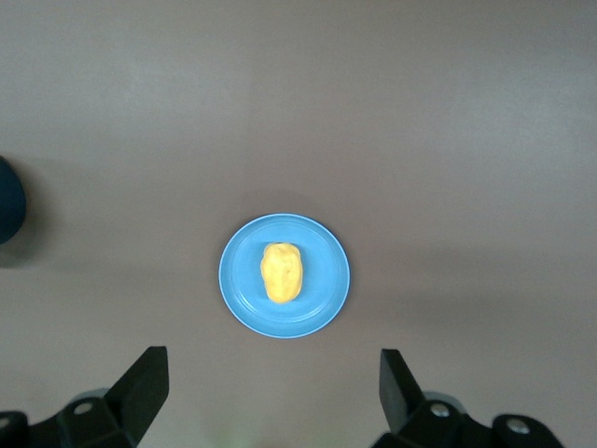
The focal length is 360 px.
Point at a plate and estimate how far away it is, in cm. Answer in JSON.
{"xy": [299, 317], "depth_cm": 58.3}
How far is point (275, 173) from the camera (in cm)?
53.9
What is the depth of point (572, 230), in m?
0.544
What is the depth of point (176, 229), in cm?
56.2
